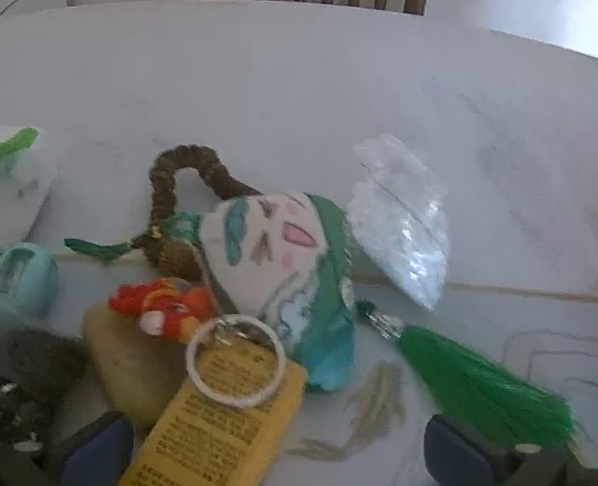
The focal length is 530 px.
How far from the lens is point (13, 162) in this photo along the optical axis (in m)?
0.214

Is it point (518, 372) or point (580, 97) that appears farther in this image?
point (580, 97)

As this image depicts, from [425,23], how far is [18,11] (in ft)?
2.671

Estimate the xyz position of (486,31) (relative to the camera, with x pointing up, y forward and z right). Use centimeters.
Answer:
(19.3, 42.7, 16.7)

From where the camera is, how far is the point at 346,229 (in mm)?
209

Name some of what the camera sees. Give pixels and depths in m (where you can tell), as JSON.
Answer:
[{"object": "yellow printed card", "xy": [202, 466], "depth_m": 0.138}, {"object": "dark crumpled bag", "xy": [11, 382], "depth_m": 0.158}, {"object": "red charm", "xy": [166, 311], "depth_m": 0.173}, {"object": "painted green-and-white sachet", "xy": [287, 253], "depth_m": 0.177}, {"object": "clear plastic bag", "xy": [401, 219]}, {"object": "green tassel", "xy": [486, 389], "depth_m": 0.190}]

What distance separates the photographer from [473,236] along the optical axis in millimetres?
251

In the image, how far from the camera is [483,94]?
0.347m

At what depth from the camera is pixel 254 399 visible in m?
0.147

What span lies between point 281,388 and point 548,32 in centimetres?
123.2

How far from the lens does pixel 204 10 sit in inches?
16.72

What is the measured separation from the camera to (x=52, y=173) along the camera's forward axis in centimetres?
25.0

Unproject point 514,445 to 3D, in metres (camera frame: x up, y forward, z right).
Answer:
(-0.073, 0.175, 0.081)

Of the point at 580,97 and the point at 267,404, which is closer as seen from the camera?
the point at 267,404

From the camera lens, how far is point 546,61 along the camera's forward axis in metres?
0.398

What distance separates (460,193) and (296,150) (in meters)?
0.092

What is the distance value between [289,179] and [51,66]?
0.232 m

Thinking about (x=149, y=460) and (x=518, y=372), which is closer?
(x=149, y=460)
